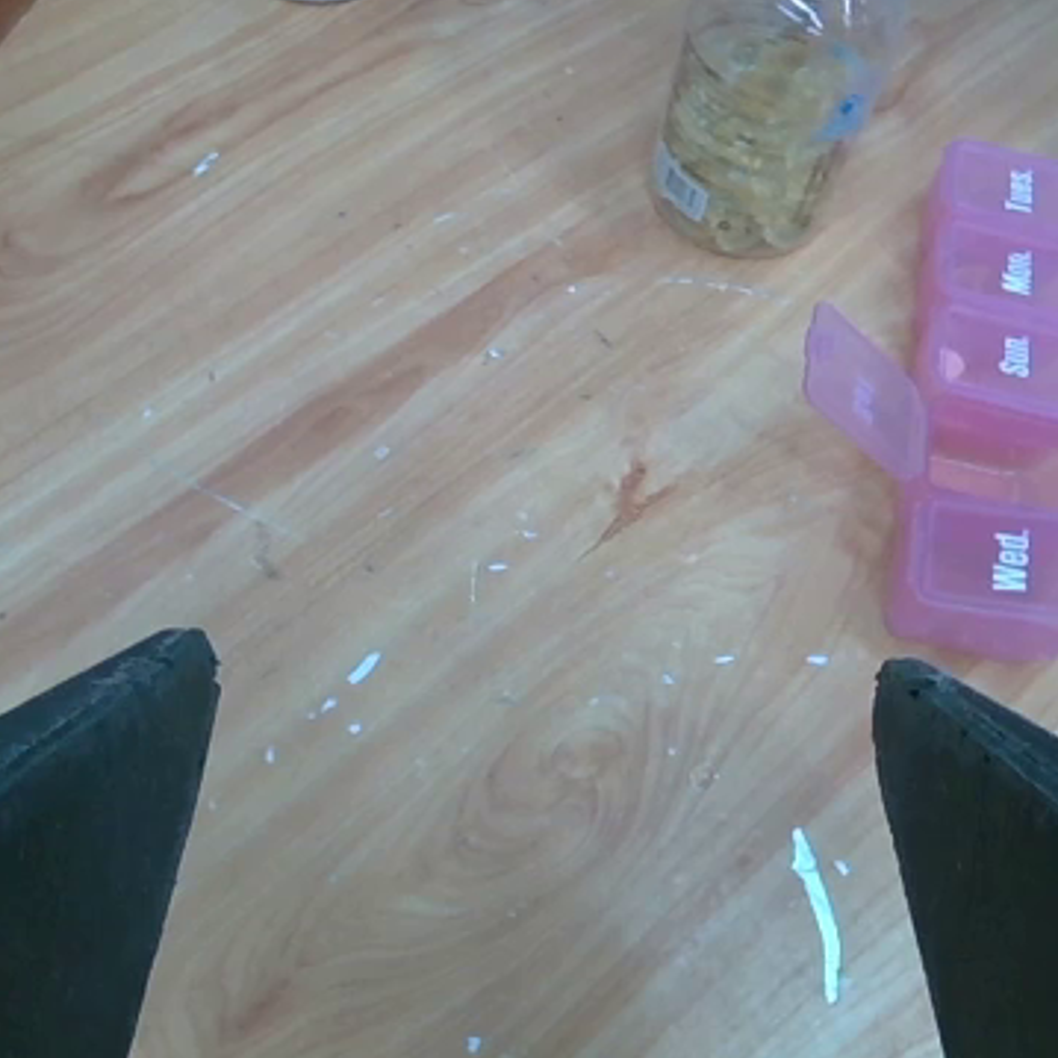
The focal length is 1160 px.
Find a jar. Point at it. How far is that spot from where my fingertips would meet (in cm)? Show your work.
Where the fingertips would meet: at (540, 672), depth: about 14.9 cm
Jar: at (800, 4), depth: about 24.5 cm
Ahead = object depth - fingertip depth = 24.5 - 14.9 = 9.6 cm
Right of the fingertips: about 5.5 cm
Down from the fingertips: about -13.1 cm
Total distance = sqrt(ahead^2 + right^2 + down^2) = sqrt(9.6^2 + 5.5^2 + (-13.1)^2) = 17.1 cm
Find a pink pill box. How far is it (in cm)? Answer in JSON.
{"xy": [1003, 564], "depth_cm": 24.3}
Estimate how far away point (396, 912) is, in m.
0.225
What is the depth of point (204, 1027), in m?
0.213
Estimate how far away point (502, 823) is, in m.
0.235
